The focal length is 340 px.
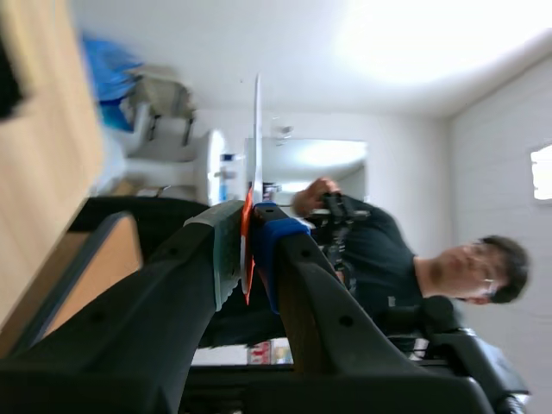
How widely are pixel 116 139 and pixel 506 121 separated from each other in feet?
7.487

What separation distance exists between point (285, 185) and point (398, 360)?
2631mm

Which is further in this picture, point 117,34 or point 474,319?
point 474,319

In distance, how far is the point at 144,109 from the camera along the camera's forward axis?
2102mm

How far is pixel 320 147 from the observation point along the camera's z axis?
2517mm

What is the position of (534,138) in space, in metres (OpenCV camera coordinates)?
(1.301, -0.343, 1.711)

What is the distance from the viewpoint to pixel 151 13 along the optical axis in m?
1.472

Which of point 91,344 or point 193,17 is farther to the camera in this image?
point 193,17

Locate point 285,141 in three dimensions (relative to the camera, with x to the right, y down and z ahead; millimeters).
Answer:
(27, -466, 2497)

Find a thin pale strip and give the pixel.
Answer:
(256, 128)

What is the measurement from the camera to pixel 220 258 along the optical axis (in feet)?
0.336

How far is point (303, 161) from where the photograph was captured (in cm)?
261.4

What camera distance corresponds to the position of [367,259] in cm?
91.4

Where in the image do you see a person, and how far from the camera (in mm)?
[405,259], 964 mm

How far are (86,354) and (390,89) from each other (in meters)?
2.255

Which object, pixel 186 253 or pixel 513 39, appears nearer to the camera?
pixel 186 253

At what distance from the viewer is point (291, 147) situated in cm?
253.3

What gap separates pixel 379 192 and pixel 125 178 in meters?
1.744

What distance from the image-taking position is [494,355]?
63.9cm
